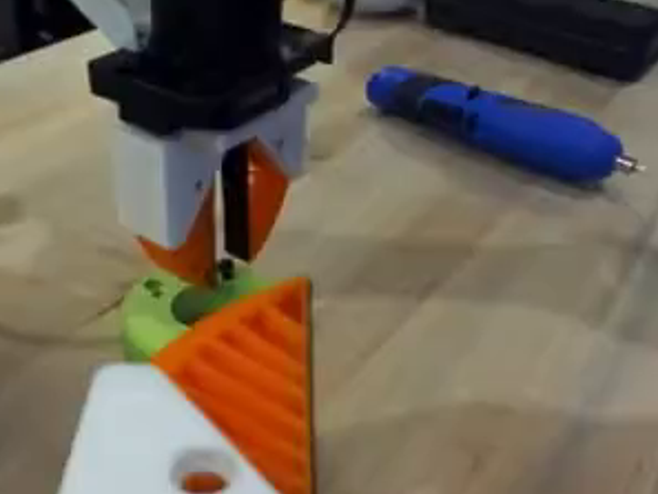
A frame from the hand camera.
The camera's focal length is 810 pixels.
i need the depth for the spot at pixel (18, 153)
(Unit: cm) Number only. 57.0
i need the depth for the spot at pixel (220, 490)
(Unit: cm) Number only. 13.3
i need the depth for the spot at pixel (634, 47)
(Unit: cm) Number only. 75.2
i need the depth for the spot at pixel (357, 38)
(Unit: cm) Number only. 82.0
